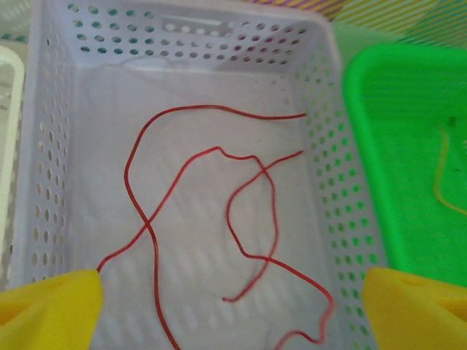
TCP delta to the white basket at 112,62: 11.9 cm left, then 4.9 cm up, then 24.3 cm forward
the green basket at 406,90 in-plane gripper correction: 19.7 cm right, then 1.9 cm up
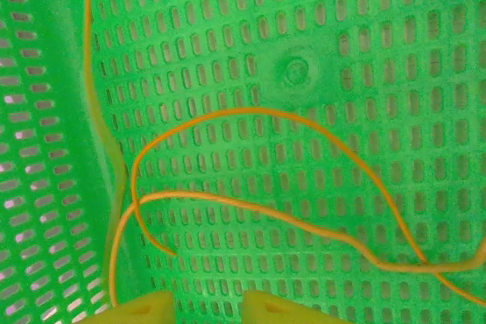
TCP delta to the green basket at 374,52: 5.6 cm right, then 6.0 cm up, then 5.4 cm forward
